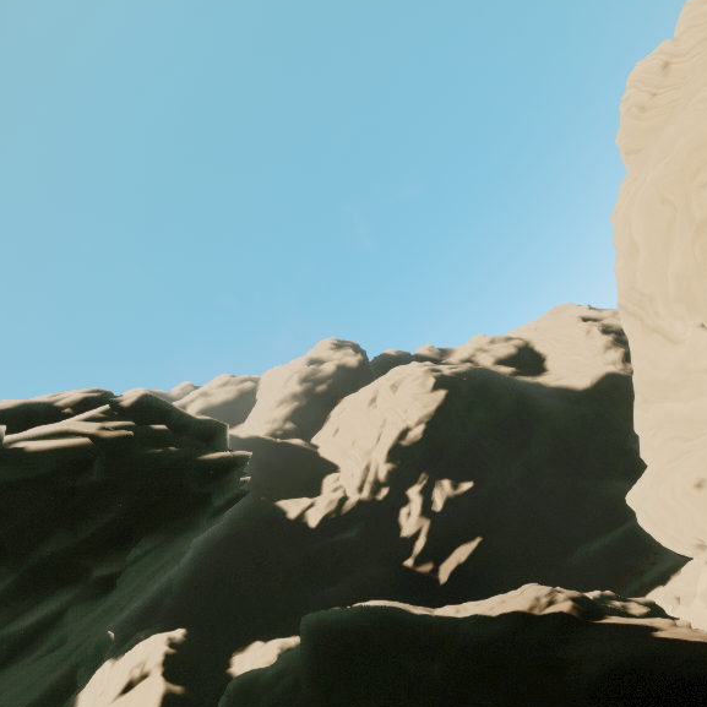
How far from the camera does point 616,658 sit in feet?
36.7

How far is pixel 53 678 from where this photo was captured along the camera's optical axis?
16944 millimetres

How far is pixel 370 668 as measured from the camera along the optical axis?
14.2 metres

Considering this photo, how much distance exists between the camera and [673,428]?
2649 cm

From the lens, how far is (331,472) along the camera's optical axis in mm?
57905

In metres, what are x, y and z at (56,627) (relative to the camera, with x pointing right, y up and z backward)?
(-5.59, -5.16, -7.52)

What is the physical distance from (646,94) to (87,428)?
46785mm

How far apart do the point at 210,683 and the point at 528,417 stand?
166 feet

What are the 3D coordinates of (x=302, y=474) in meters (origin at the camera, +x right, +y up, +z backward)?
(-7.98, -18.64, -61.07)

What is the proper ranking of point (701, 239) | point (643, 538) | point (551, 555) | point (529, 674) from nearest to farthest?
1. point (529, 674)
2. point (701, 239)
3. point (551, 555)
4. point (643, 538)

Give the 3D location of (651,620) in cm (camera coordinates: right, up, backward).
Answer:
(1006, -902, -1366)

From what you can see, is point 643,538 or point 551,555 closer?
point 551,555

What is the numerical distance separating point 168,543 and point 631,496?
39614 millimetres

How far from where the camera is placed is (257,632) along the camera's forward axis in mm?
38123

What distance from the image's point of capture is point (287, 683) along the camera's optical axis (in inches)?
605

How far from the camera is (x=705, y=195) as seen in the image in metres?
21.6

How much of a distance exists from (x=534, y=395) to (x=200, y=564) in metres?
56.3

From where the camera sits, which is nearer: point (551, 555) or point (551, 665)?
point (551, 665)

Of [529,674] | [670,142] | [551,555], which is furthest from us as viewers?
[551,555]

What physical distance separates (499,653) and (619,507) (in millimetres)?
45606

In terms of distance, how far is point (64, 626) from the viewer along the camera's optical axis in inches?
305

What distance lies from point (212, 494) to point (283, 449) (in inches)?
2267

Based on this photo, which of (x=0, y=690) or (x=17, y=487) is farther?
(x=0, y=690)
